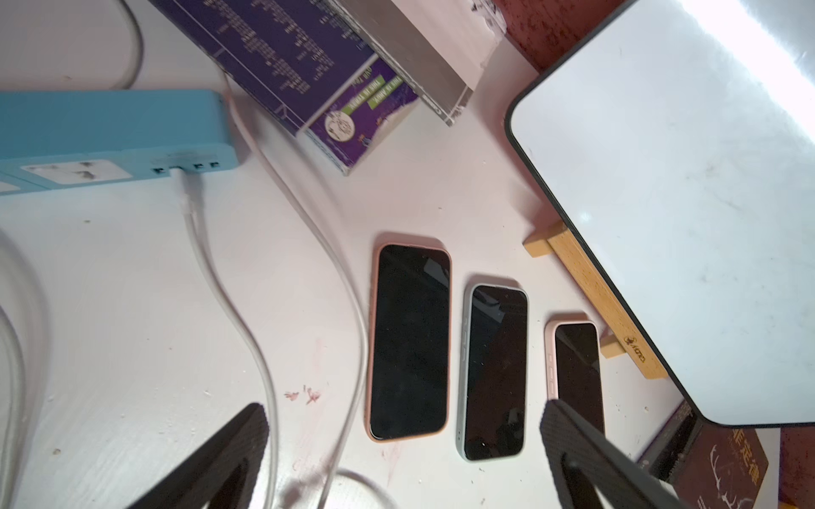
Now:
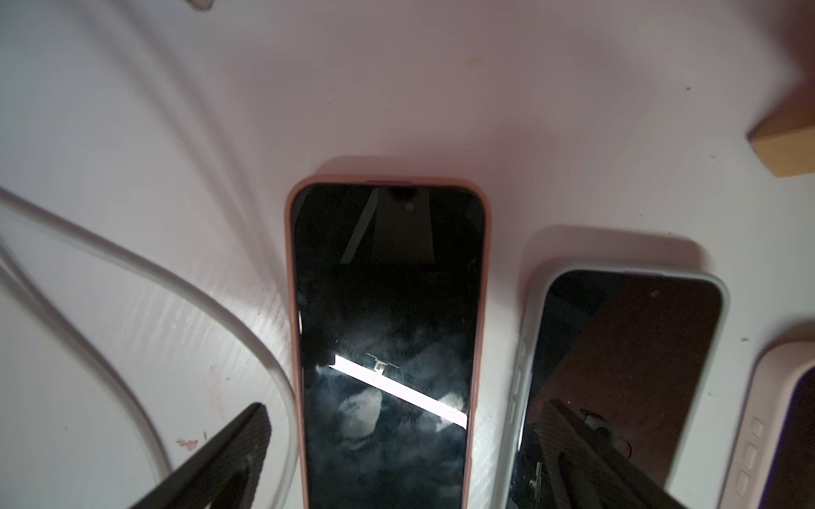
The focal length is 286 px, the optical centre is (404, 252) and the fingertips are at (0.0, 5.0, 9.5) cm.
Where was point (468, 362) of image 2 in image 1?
[446, 328]
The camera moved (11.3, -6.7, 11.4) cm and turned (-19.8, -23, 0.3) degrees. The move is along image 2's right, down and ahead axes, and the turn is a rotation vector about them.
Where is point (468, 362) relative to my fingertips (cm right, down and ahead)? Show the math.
Same point in image 1: (446, 328)
Lens distortion: small
Corrected for the turn = (446, 328) rotated by (19.8, 23, -0.3) degrees = (576, 229)
Disparity in y = 229 − 362 = -133 px
Pixels from centre = 229 − 252 = -23 px
Depth = (focal length × move down − pixels from centre × move ahead) ÷ disparity = (286 × (-6.7) − (-23) × 11.4) ÷ (-133) = (-1916.2 − (-262.2)) ÷ (-133) = -1654 ÷ (-133) = 12.4 cm
Right of the camera ≈ 2.8 cm
Down from the camera ≈ 4.5 cm
From the fingertips = (right, down, depth) − fingertips = (2.8, 4.5, 12.4) − (0.0, 5.0, 9.5) = (2.8, -0.5, 2.9) cm
Between the fingers? no
